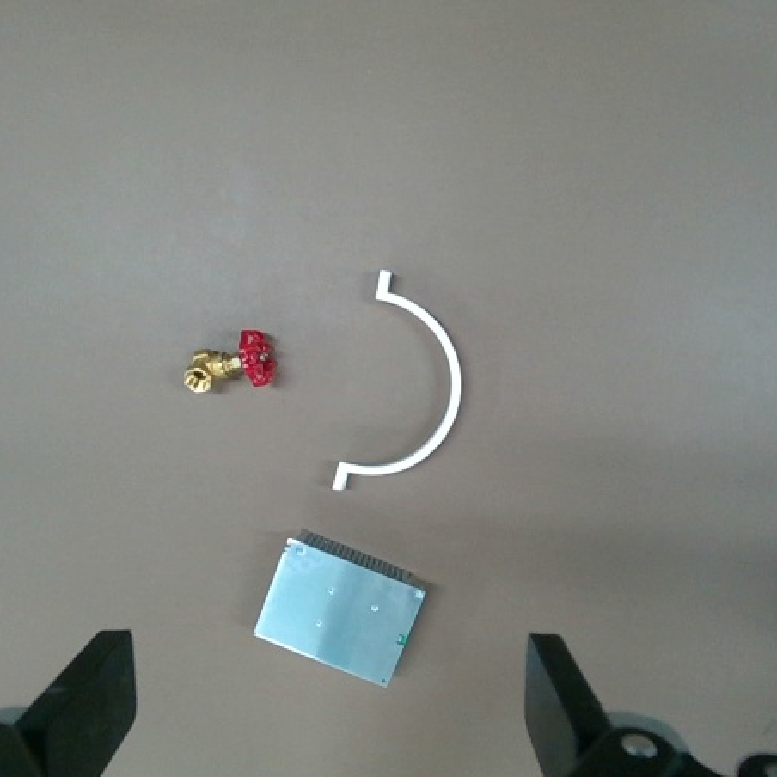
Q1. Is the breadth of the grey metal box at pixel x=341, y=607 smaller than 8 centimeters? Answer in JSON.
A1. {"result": false}

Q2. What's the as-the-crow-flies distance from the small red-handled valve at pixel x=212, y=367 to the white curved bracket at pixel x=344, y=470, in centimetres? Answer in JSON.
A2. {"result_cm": 14.7}

